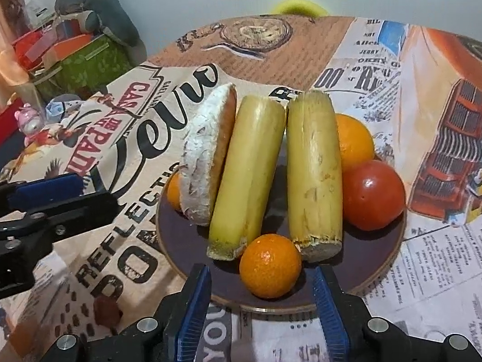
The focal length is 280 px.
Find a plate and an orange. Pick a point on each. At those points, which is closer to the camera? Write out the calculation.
Plate: pixel (367, 252), depth ≈ 17.7 cm
Orange: pixel (269, 267), depth ≈ 14.8 cm
Depths: 14.8 < 17.7
Answer: orange
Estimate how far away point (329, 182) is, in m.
0.164
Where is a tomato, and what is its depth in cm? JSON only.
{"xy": [375, 195], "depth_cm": 16.7}
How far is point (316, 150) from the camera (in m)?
0.169
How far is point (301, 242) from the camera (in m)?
0.162
